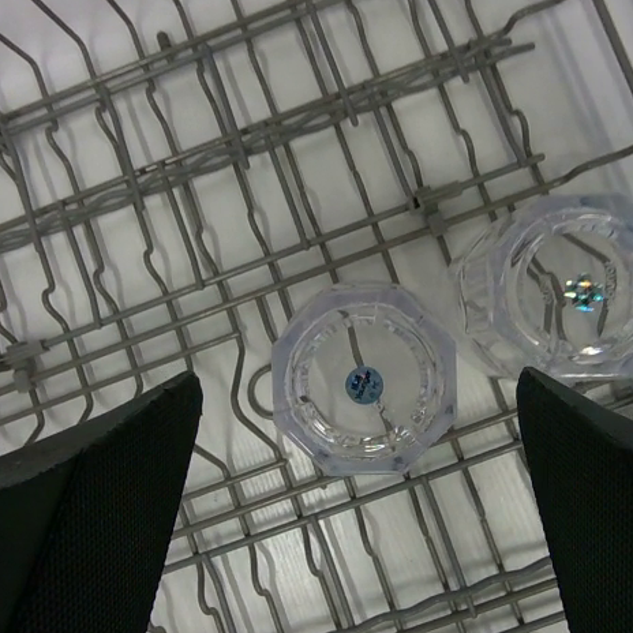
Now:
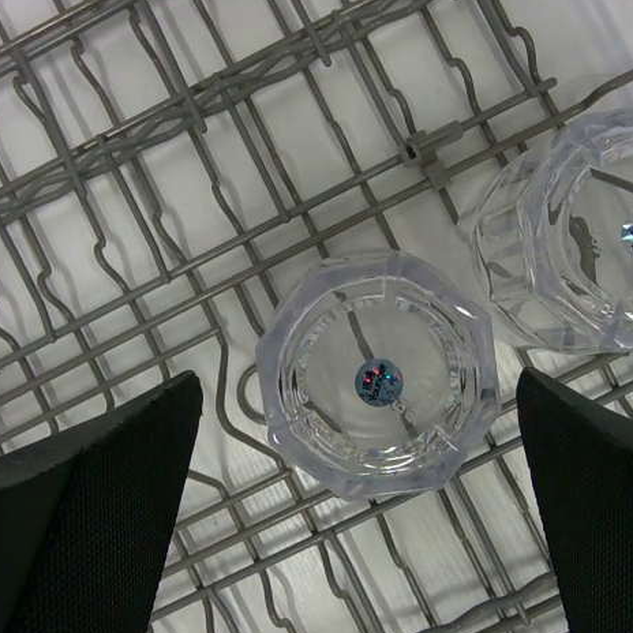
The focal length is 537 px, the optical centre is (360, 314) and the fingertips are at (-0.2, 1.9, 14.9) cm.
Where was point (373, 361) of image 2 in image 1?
[362, 367]
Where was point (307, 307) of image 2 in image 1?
[315, 320]
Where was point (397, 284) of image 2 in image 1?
[386, 310]
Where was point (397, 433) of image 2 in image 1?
[375, 426]
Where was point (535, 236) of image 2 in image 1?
[497, 285]
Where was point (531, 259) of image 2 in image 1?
[491, 304]
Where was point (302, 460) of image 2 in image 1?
[299, 439]
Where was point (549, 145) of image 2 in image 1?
[521, 213]
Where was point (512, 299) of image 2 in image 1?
[482, 332]
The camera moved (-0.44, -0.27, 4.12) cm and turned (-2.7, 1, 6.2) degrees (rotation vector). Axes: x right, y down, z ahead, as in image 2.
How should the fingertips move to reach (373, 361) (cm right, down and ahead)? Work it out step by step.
In image 1: (362, 367)
Lens distortion: small
Corrected for the turn = (362, 367) rotated by (2.7, -1, -6.2) degrees = (357, 342)
Parallax in y = 342 - 361 = -19 px
Pixels from centre = 342 - 314 = 28 px
Depth = (focal length * move down - pixels from centre * move ahead) / parallax = (537 * (-0.27) - 28 * 4.12) / (-19) = (-144.99 - 115.36) / (-19) = -260.35 / (-19) = 13.7 cm
Right of the camera = (x - centre x) * depth / focal length = (373 - 360) * 13.7 / 537 = 0.3 cm
Down from the camera = (y - centre y) * depth / focal length = (361 - 314) * 13.7 / 537 = 1.2 cm
Offset = (right, down, depth) - fingertips = (0.3, 1.2, 13.7) - (-0.2, 1.9, 14.9) = (0.5, -0.7, -1.2) cm
Between the fingers? maybe
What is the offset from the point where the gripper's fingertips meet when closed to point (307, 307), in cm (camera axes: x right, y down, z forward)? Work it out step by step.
In image 1: (315, 320)
Lens distortion: small
Corrected for the turn = (315, 320) rotated by (2.7, -1, -6.2) degrees = (305, 300)
Parallax in y = 300 - 307 = -7 px, too small to triangulate
Depth by eye: about 14.1 cm
Right of the camera = (x - centre x) * depth / focal length = (307 - 360) * 14.1 / 537 = -1.4 cm
Down from the camera = (y - centre y) * depth / focal length = (307 - 314) * 14.1 / 537 = -0.2 cm
Offset = (right, down, depth) - fingertips = (-1.4, -0.2, 14.1) - (-0.2, 1.9, 14.9) = (-1.2, -2.1, -0.8) cm
Between the fingers? no
